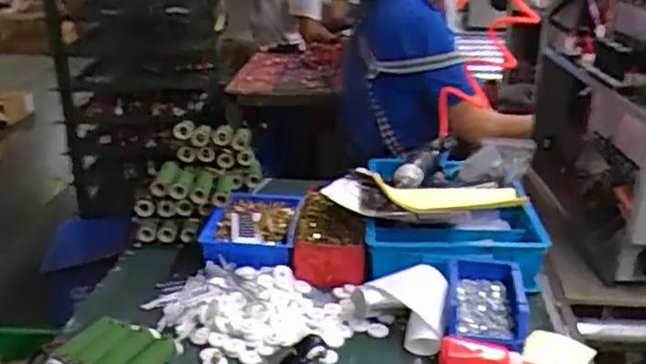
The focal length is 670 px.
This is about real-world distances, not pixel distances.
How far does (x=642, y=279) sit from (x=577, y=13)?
2.311 ft

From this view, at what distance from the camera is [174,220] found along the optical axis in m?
1.17

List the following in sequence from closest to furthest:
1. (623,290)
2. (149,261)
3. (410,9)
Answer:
(623,290)
(149,261)
(410,9)

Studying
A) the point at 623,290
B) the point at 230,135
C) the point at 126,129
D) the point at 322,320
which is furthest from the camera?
the point at 126,129

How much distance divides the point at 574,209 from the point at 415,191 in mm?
346

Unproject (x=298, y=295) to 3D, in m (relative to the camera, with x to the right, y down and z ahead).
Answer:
(-0.036, 0.172, 1.003)

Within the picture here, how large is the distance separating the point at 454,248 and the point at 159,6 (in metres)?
1.95

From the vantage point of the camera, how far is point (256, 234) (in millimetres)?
1142

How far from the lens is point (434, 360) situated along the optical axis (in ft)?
2.79

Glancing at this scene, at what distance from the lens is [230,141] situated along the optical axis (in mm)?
1261

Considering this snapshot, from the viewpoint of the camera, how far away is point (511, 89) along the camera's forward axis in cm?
202.2

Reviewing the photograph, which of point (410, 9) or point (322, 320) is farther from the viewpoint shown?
point (410, 9)

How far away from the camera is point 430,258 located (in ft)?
3.29

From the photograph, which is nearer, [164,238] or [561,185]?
[164,238]

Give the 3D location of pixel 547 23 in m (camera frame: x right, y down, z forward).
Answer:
(0.515, -0.359, 1.535)

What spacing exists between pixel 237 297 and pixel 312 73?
1501mm

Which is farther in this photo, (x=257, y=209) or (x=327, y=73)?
(x=327, y=73)

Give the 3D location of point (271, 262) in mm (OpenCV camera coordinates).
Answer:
(-81, 129, 1065)

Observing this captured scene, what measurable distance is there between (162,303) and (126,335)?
0.378 feet

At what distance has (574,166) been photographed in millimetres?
1417

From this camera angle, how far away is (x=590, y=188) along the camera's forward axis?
1331mm

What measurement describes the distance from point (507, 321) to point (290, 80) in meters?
1.57

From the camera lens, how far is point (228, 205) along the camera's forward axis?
118.0cm
